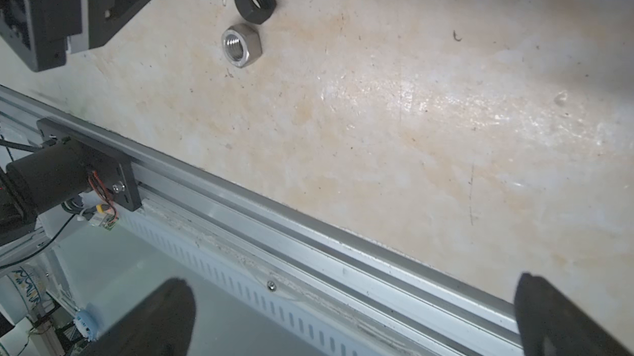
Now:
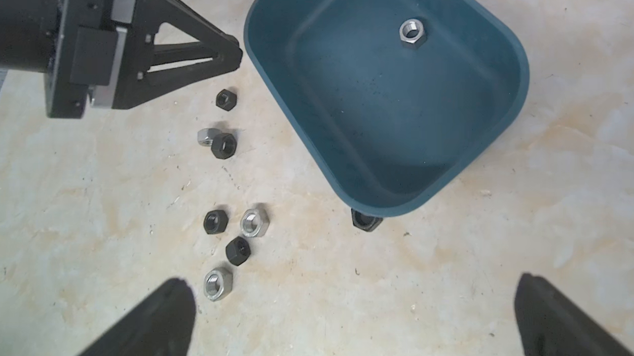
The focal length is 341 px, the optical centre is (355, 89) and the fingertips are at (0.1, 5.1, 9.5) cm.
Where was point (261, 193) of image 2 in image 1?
out of view
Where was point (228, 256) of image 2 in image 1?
[241, 13]
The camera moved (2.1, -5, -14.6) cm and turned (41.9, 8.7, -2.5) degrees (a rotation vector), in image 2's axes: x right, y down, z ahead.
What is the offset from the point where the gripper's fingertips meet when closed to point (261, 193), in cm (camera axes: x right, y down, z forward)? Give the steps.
In image 1: out of view, so can't triangulate
Estimated depth ≈ 33.5 cm
Right of the camera ≈ -9.2 cm
Down from the camera ≈ 9.5 cm
Offset = (right, down, depth) - fingertips = (-9.2, 9.5, 33.5) - (0.1, 5.1, 9.5) = (-9.3, 4.4, 24.0) cm
Is that point where the fingertips would close? no
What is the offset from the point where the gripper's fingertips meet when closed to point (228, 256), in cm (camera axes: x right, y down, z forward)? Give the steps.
In image 1: (241, 13)
Lens distortion: small
Without the rotation = (241, 13) rotated by (-41.9, -8.7, 2.5) degrees = (158, 277)
Parallax in x = 158 - 228 = -70 px
Pixels from centre = 158 - 355 = -197 px
Depth = (focal length × move right - pixels from centre × move ahead) / parallax = (341 × 2.1 - (-197) × (-14.6)) / (-70) = (716.1 - 2876.2) / (-70) = -2160.1 / (-70) = 30.9 cm
Right of the camera ≈ -11.5 cm
Down from the camera ≈ 14.2 cm
Offset = (right, down, depth) - fingertips = (-11.5, 14.2, 30.9) - (0.1, 5.1, 9.5) = (-11.6, 9.1, 21.4) cm
Is that point where the fingertips would close? no
